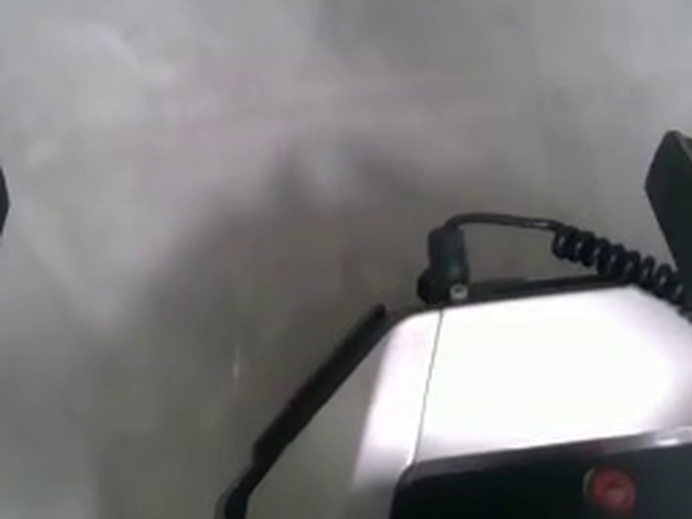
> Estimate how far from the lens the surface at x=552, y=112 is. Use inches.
About 32.2 inches from the camera.
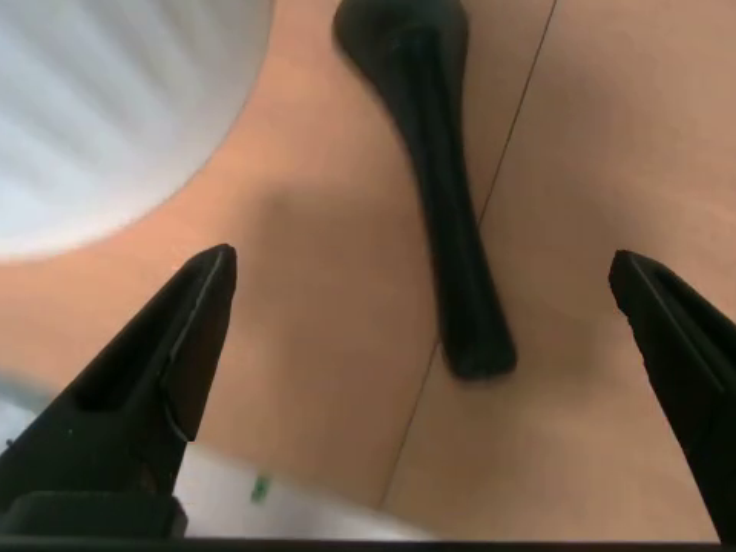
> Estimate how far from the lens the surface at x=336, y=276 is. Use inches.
About 7.7 inches from the camera.
